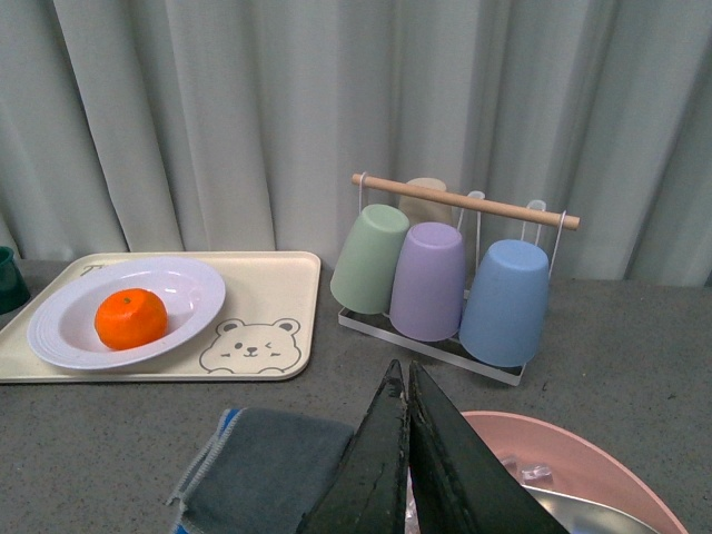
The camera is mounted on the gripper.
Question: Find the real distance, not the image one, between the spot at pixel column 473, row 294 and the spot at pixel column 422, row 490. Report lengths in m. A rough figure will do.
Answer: about 0.35 m

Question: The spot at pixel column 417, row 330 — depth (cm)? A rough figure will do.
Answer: about 45 cm

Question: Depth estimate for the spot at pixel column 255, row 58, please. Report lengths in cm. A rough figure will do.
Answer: about 54 cm

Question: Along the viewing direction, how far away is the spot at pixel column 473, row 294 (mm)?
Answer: about 418 mm

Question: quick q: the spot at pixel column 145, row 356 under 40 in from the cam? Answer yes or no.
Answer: yes

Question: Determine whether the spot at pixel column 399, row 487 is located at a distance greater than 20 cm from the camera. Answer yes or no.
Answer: no

